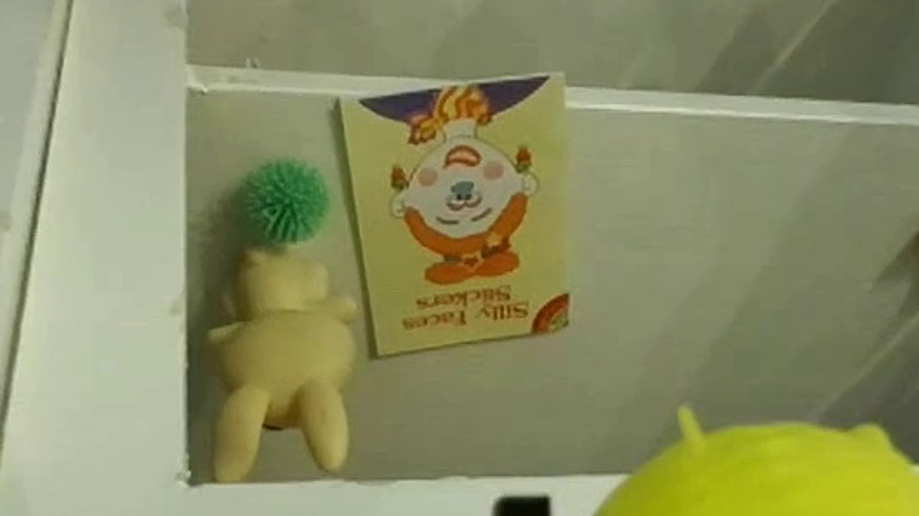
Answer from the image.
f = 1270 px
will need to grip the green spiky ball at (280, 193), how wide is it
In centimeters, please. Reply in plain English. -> The real width of the green spiky ball at (280, 193) is roughly 3.8 cm.
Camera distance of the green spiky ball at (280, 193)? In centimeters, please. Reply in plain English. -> From the lens, the green spiky ball at (280, 193) is about 56.1 cm away.
